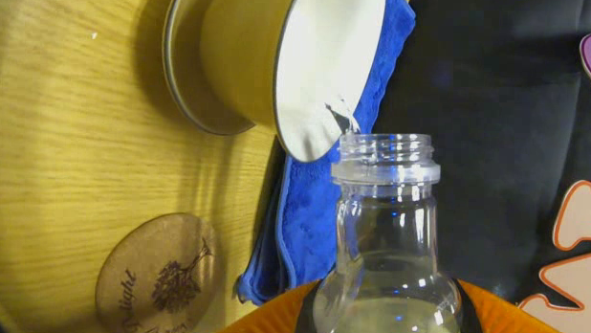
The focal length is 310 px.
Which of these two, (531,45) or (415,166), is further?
(531,45)

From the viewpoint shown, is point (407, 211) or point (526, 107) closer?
point (407, 211)

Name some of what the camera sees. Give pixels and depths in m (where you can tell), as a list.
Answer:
- coaster [157, 280]
- cup [277, 39]
- bottle [386, 274]: 0.100 m

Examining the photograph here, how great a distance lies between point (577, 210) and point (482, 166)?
0.621ft

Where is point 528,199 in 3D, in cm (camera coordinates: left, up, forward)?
(-35.4, -6.7, 37.0)

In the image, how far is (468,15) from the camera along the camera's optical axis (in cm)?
40.9

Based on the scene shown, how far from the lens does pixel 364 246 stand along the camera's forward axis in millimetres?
103

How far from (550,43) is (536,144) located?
212 mm

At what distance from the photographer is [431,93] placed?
1.486ft

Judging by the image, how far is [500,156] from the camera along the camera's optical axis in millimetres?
395

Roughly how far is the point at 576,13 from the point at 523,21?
0.125m

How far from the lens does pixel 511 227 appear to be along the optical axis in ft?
1.250

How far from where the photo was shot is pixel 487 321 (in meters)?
0.083

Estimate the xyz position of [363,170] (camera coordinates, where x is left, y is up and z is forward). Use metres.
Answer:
(-0.022, -0.002, 0.098)

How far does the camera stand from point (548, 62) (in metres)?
0.345

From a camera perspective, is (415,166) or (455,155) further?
(455,155)

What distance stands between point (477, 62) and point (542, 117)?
0.506ft

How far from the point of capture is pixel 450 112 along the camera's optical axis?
17.18 inches
